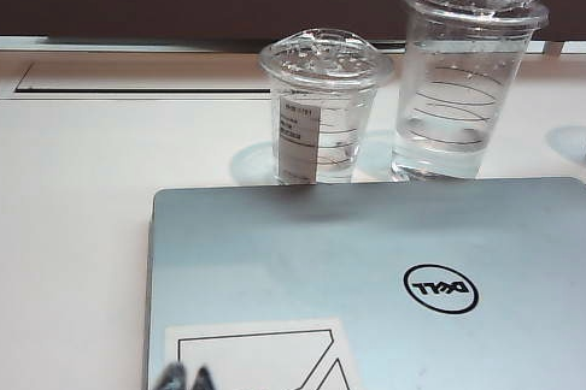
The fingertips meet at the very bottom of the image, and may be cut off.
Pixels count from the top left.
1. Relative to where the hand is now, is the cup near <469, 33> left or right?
Right.
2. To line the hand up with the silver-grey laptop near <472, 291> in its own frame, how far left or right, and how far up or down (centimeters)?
Right by 13.7 centimeters, then down by 13.3 centimeters.
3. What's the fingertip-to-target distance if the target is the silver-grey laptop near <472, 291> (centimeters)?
About 25.8 centimeters.
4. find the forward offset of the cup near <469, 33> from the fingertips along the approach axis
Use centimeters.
About 29.6 centimeters.
